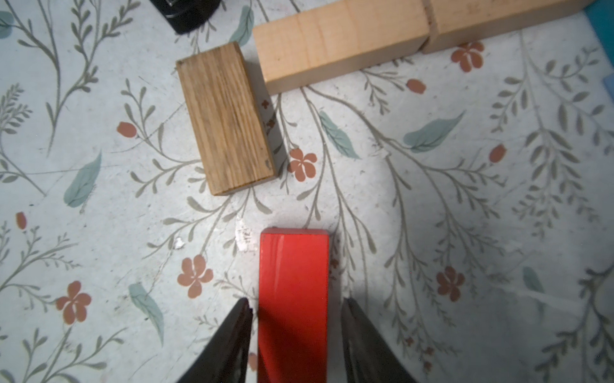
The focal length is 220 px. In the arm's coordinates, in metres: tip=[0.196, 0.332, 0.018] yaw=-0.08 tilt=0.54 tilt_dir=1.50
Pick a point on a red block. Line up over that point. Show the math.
Red block: at (292, 281)
Where the gripper would land: (298, 310)
Offset right in the image: about -0.002 m
Offset up in the image: about 0.015 m
Image right, in the arm's axes = (cos(yaw), sin(yaw)) = (cos(-0.08), sin(-0.08)) = (0.997, -0.080)
Image up, in the arm's axes = (-sin(yaw), cos(yaw)) = (0.080, 0.997)
Move = offset right * image right + offset up * image up = -0.002 * (0.997, -0.080) + 0.015 * (0.080, 0.997) = (-0.001, 0.015) m
Target = tip + move = (0.196, 0.332) + (-0.001, 0.015) = (0.195, 0.347) m
Length of the move = sqrt((-0.001)^2 + 0.015^2) = 0.015 m
Lined up already (within 0.02 m)? 0.015 < 0.02, so yes
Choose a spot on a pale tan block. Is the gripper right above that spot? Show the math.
Pale tan block: at (338, 43)
Where the gripper would land: (298, 310)
Offset right in the image: about 0.017 m
Offset up in the image: about 0.111 m
Image right, in the arm's axes = (cos(yaw), sin(yaw)) = (cos(-0.08), sin(-0.08)) = (0.997, -0.080)
Image up, in the arm's axes = (-sin(yaw), cos(yaw)) = (0.080, 0.997)
Move = offset right * image right + offset up * image up = 0.017 * (0.997, -0.080) + 0.111 * (0.080, 0.997) = (0.026, 0.109) m
Target = tip + move = (0.196, 0.332) + (0.026, 0.109) = (0.222, 0.441) m
Length of the move = sqrt(0.026^2 + 0.109^2) = 0.112 m
Lined up (within 0.02 m)? 0.112 >= 0.02, so no
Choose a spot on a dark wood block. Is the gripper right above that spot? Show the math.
Dark wood block: at (226, 119)
Where the gripper would land: (298, 310)
Offset right in the image: about -0.032 m
Offset up in the image: about 0.079 m
Image right, in the arm's axes = (cos(yaw), sin(yaw)) = (cos(-0.08), sin(-0.08)) = (0.997, -0.080)
Image up, in the arm's axes = (-sin(yaw), cos(yaw)) = (0.080, 0.997)
Move = offset right * image right + offset up * image up = -0.032 * (0.997, -0.080) + 0.079 * (0.080, 0.997) = (-0.026, 0.081) m
Target = tip + move = (0.196, 0.332) + (-0.026, 0.081) = (0.170, 0.413) m
Length of the move = sqrt((-0.026)^2 + 0.081^2) = 0.085 m
Lined up (within 0.02 m)? 0.085 >= 0.02, so no
